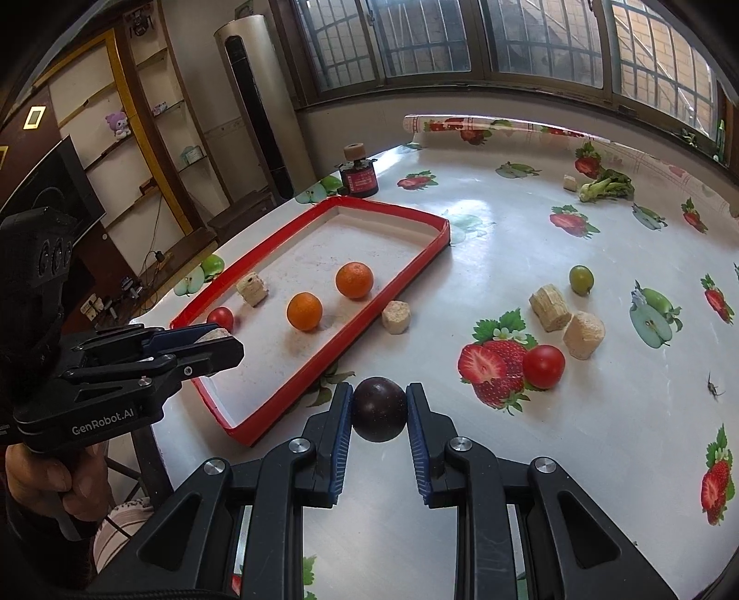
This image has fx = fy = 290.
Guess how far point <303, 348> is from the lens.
About 9.9 inches
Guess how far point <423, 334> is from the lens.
About 9.4 inches
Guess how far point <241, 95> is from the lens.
About 49.9 inches
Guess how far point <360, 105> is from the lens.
About 55.4 inches
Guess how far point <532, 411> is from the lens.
About 6.8 inches
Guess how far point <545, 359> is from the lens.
About 6.8 inches
